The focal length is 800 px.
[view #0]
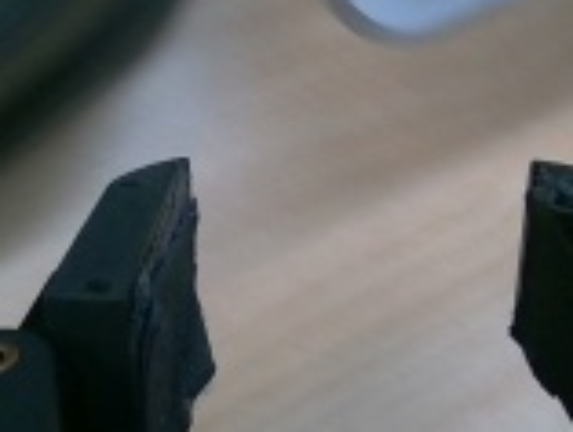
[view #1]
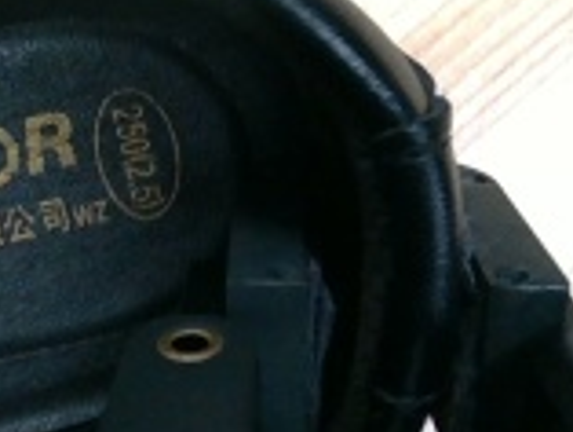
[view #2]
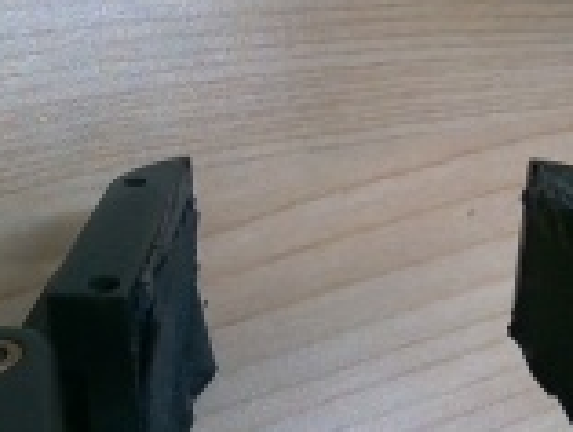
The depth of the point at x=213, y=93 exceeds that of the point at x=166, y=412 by 42 millimeters.
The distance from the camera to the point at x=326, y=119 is 137 millimeters.
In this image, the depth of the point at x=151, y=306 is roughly 78 millimeters.
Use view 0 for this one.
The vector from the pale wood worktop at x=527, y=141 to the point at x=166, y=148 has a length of 107 millimeters.
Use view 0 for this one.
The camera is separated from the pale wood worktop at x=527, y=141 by 237 millimeters.
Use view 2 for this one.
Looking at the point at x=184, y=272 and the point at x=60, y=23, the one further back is the point at x=60, y=23.
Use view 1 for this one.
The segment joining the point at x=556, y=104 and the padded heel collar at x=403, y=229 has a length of 128 millimeters.
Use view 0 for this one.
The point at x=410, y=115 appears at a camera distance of 229 millimeters.
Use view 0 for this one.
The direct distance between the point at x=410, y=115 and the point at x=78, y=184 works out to 95 millimeters.
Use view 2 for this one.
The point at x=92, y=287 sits 74 millimeters from the camera.
